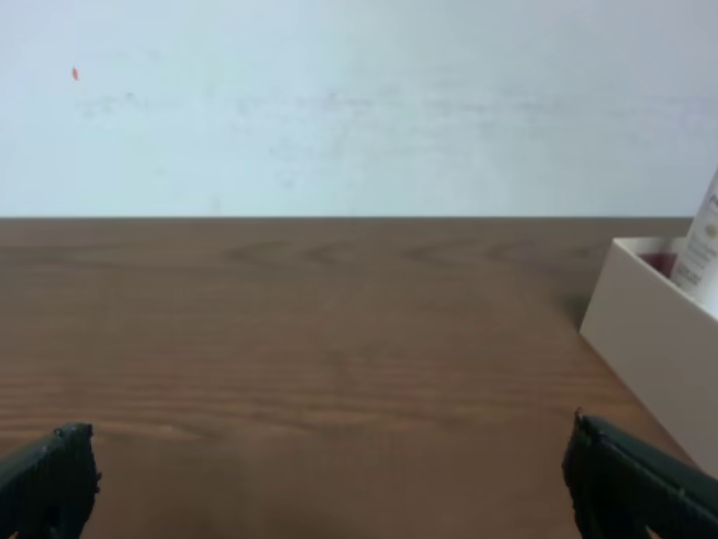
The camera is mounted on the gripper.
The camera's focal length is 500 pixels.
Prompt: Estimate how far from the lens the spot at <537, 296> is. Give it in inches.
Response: about 19.6 in

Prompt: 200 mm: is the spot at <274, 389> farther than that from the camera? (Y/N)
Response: Y

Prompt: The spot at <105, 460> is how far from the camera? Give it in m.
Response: about 0.287 m

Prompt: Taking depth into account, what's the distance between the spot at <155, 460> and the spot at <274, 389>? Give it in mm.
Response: about 93 mm

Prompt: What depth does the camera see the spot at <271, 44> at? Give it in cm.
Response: about 51.3 cm

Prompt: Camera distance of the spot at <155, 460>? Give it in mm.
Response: about 291 mm

